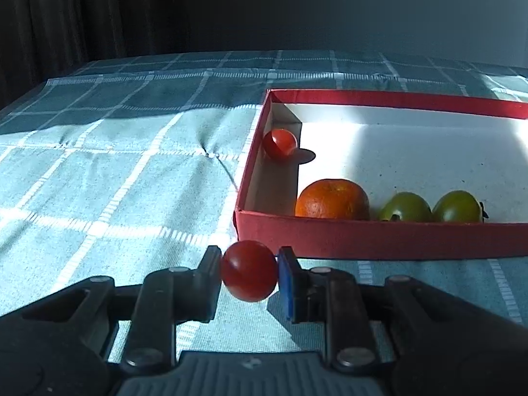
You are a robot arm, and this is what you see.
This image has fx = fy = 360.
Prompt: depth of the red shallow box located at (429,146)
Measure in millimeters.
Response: Roughly 309 millimeters from the viewpoint.

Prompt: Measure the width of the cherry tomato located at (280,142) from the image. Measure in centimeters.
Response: The cherry tomato located at (280,142): about 2.6 centimeters.

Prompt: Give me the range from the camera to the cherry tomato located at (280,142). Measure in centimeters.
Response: The camera is 29.1 centimeters from the cherry tomato located at (280,142).

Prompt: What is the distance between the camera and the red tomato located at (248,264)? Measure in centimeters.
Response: I'd say 13.4 centimeters.

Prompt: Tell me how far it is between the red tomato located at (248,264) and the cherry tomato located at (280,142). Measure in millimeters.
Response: approx 169 millimeters

